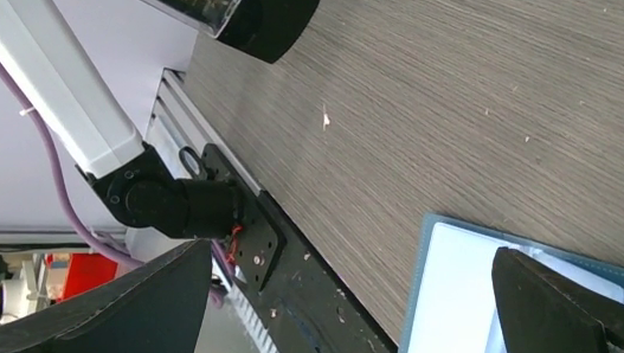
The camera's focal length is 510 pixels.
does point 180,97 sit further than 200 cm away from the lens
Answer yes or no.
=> no
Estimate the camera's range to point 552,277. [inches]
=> 4.2 in
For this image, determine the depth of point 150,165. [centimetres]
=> 47.1 cm
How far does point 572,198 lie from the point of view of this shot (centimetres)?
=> 26.5 cm
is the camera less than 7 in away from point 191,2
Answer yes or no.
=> no
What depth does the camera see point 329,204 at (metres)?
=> 0.438 m
